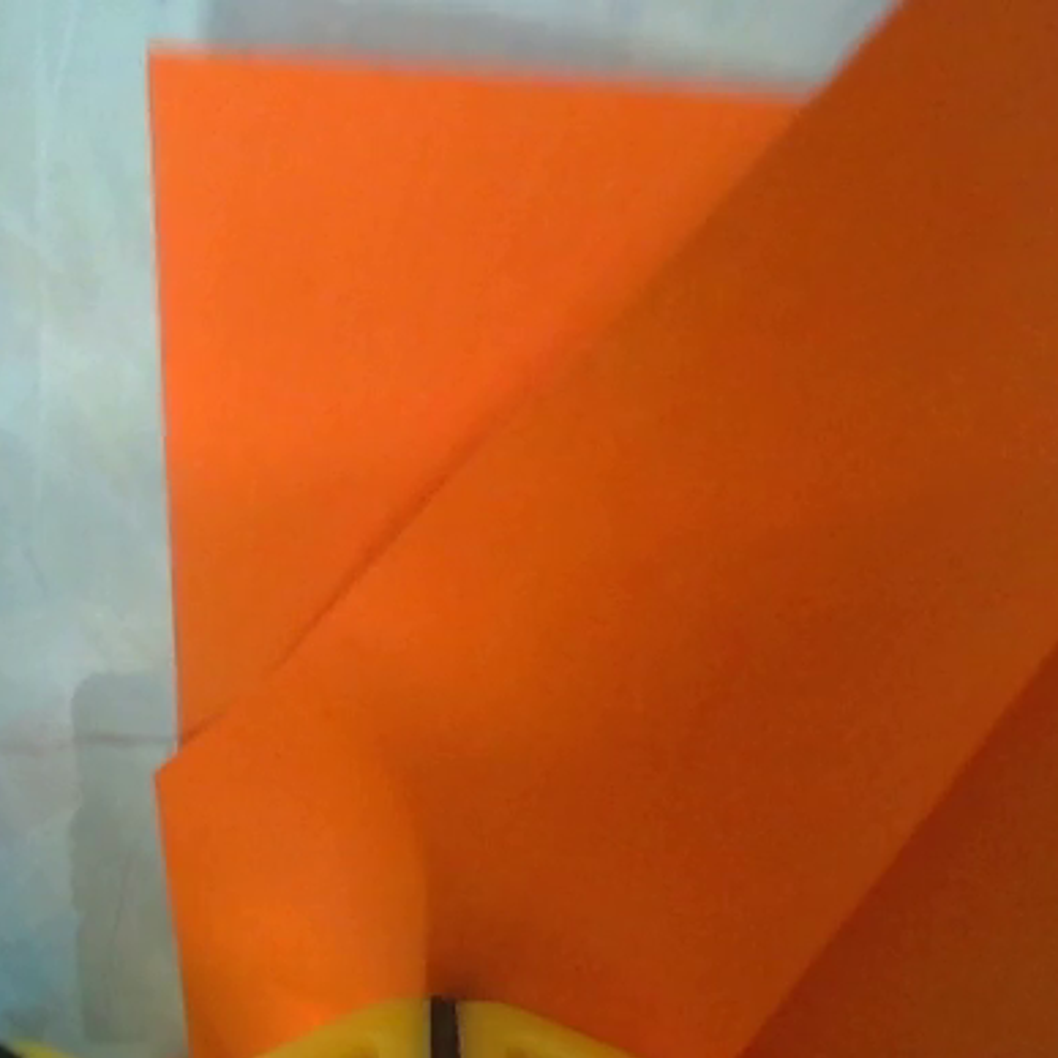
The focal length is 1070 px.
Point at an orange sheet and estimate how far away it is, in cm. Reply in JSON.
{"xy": [642, 702], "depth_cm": 7.1}
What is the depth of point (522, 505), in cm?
7.0
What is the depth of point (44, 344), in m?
0.097
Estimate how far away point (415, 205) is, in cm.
6.9
